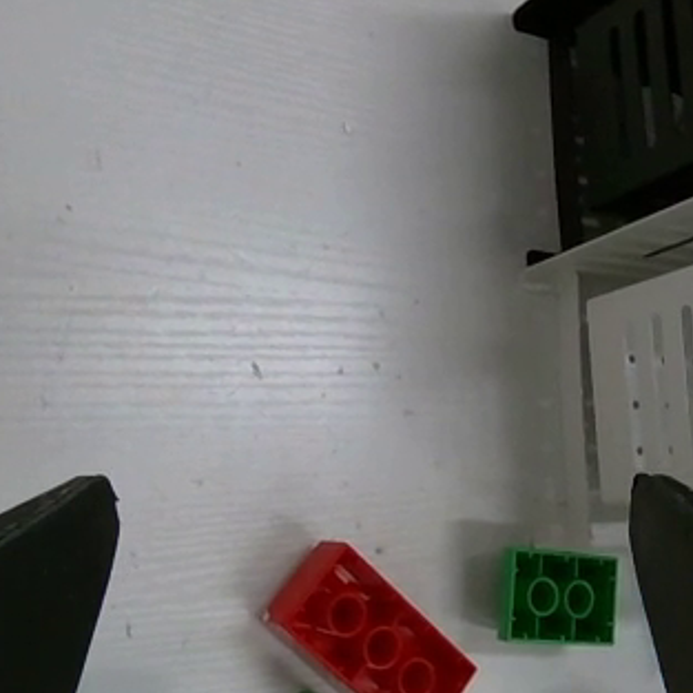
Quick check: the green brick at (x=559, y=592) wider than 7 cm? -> no
